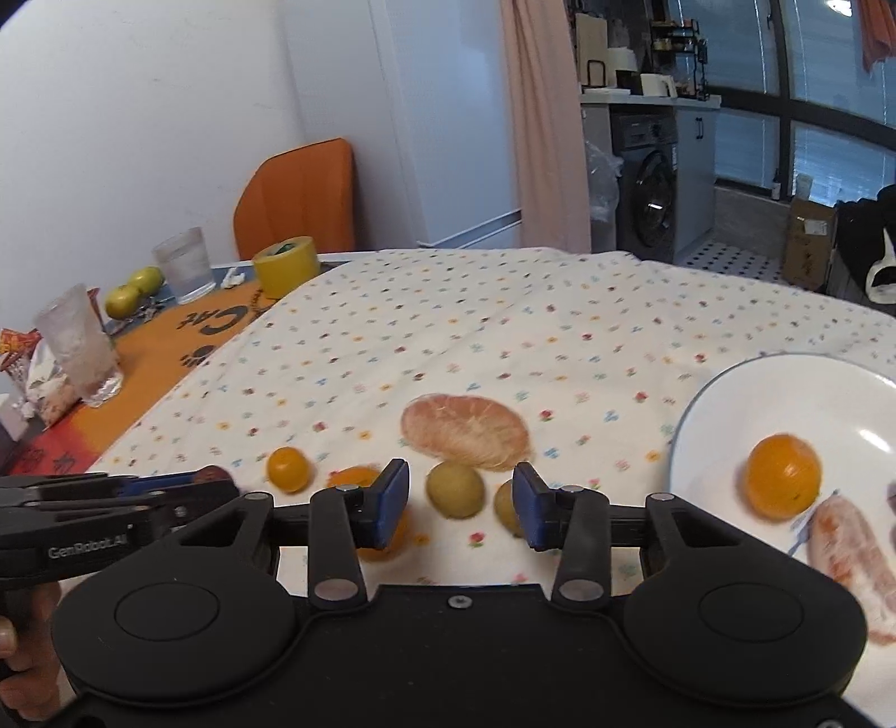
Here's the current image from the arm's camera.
Would you mind estimating how wide the brown-green round fruit near (455, 489) is (inches)? Tell me briefly.
It's about 1.1 inches across.
Which is at less depth: the brown-green round fruit near (455, 489) or the yellow tape roll? Tell me briefly.
The closer one is the brown-green round fruit.
